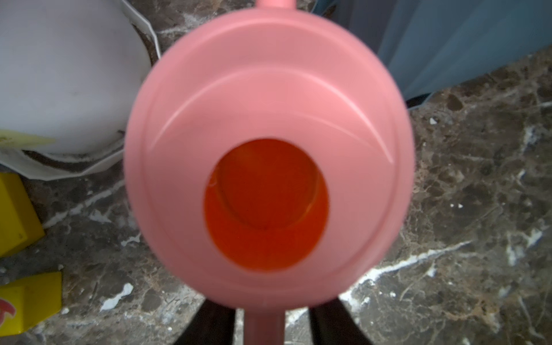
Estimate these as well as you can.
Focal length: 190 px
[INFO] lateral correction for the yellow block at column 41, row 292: left
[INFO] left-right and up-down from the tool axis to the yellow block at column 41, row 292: 17.9 centimeters left, then 6.2 centimeters down
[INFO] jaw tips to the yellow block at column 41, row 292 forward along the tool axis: 3.1 centimeters
